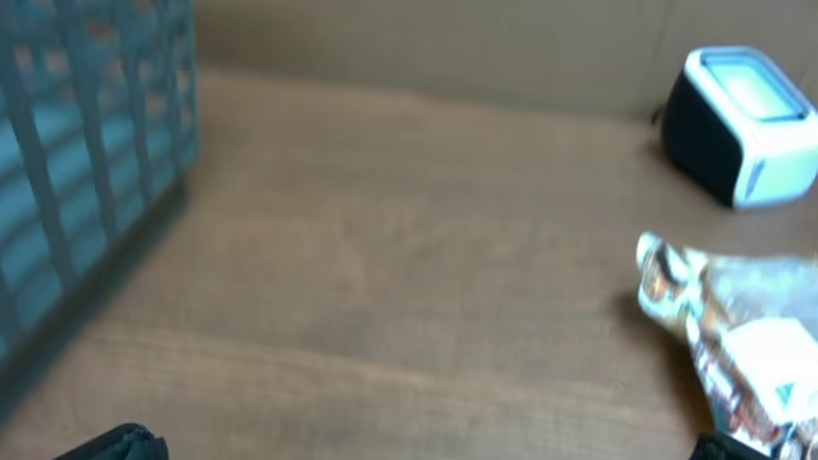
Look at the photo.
[INFO] fingers to the packet forward along the gripper's axis (mm): 160
[INFO] left or right from the fingertips to the packet: right
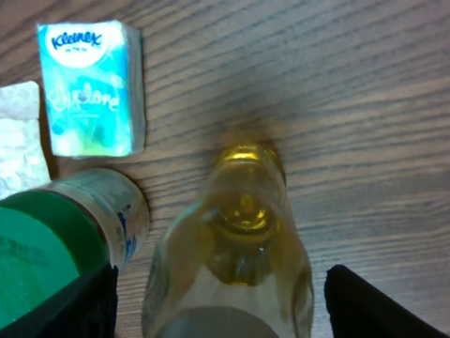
[INFO] fingers to the green-lidded jar forward along the gripper's axis (mm): 31
[INFO] left or right from the fingertips to the green-lidded jar: left
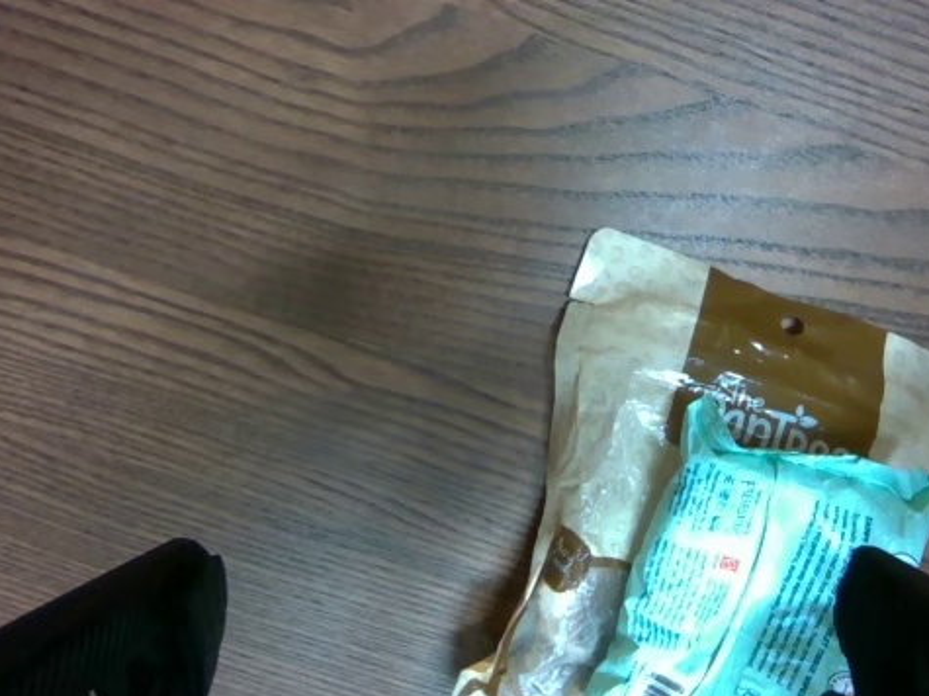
[INFO] fingers to the packet located at (826, 384) forward along the gripper's axis (mm): 117
[INFO] left or right from the fingertips to the packet located at (826, 384): right
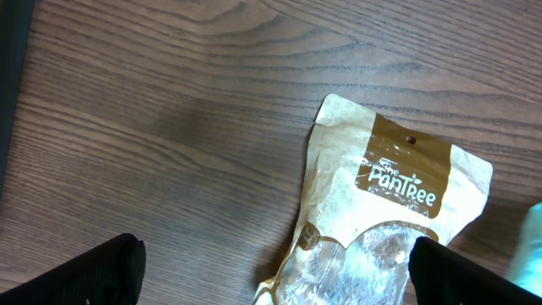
[INFO] fingers to the packet forward along the gripper's axis (mm): 108
[INFO] left or right from the fingertips to the packet: right
